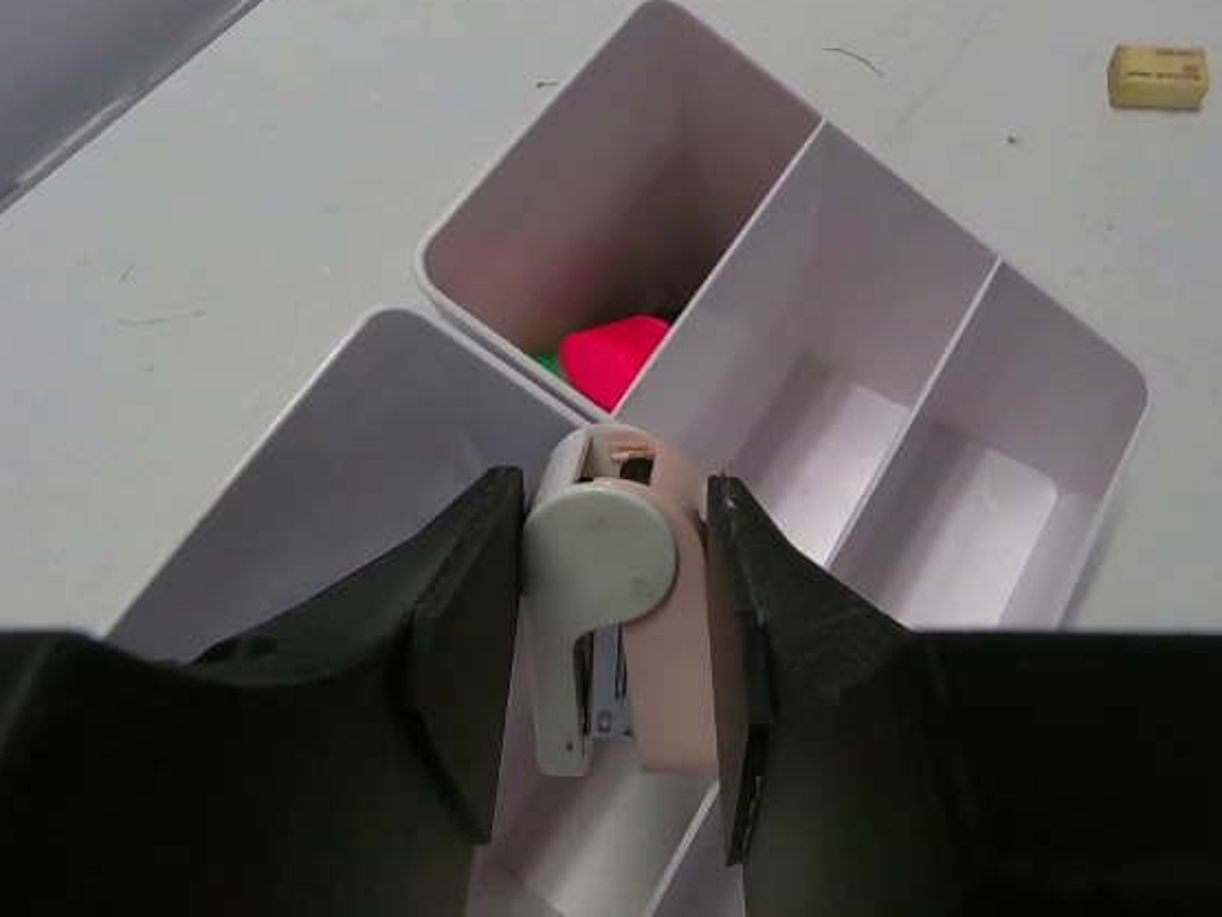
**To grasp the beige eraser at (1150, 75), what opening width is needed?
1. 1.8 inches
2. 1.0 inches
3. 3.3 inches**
2.

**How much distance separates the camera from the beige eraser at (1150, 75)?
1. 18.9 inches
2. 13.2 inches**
2.

